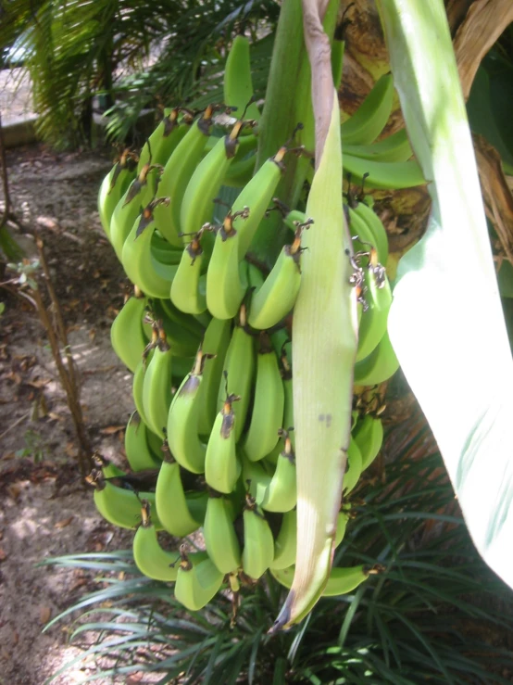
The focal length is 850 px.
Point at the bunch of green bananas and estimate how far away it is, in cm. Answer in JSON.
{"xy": [228, 342], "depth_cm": 96.2}
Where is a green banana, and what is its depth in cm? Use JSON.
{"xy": [181, 177], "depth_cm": 94.4}
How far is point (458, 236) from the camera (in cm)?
71.8
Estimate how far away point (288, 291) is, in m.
0.81
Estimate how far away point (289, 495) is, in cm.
89.9
